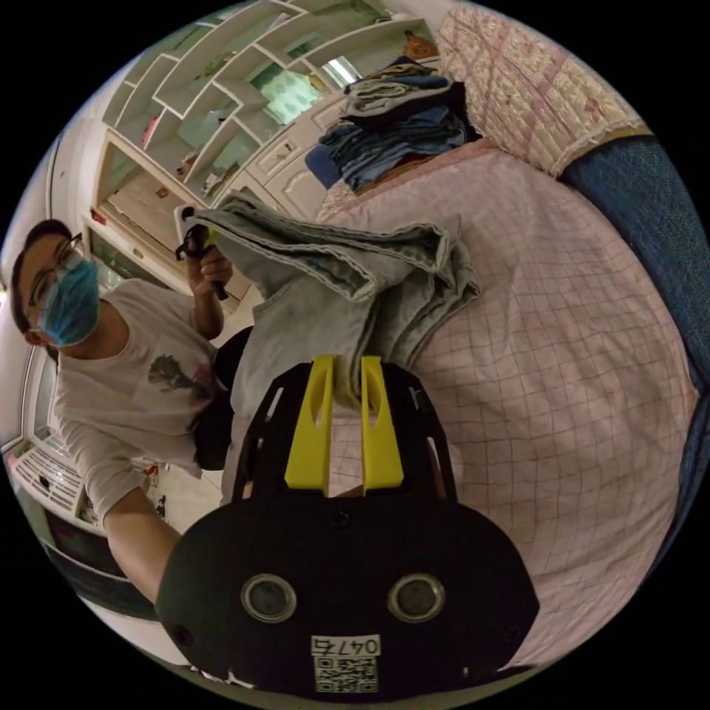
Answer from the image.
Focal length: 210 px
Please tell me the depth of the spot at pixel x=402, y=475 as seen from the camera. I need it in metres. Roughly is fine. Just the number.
0.06

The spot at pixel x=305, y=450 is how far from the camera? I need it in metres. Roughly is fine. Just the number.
0.07

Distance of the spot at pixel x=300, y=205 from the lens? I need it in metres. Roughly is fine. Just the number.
1.55

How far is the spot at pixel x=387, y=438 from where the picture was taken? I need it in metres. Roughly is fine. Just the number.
0.07

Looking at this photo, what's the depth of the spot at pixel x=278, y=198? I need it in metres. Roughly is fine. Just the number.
1.48

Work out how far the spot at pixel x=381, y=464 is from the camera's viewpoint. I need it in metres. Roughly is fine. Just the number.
0.07

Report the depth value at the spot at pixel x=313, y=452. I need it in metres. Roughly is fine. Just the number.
0.07

